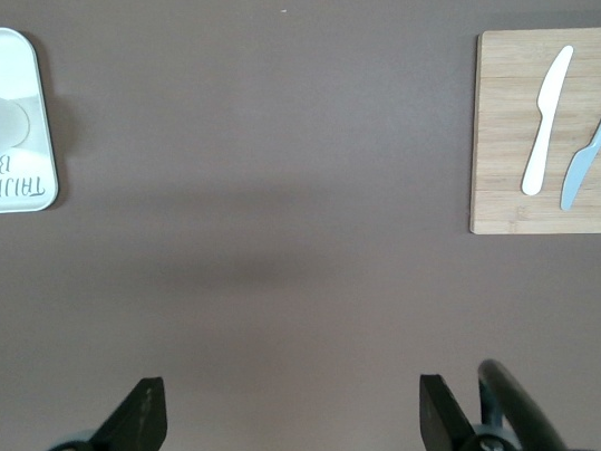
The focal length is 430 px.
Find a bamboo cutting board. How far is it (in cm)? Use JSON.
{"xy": [530, 213], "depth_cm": 52.5}
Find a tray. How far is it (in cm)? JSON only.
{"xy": [28, 67], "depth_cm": 52.1}
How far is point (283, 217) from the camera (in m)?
0.550
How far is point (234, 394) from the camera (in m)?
0.598
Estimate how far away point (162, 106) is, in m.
0.529
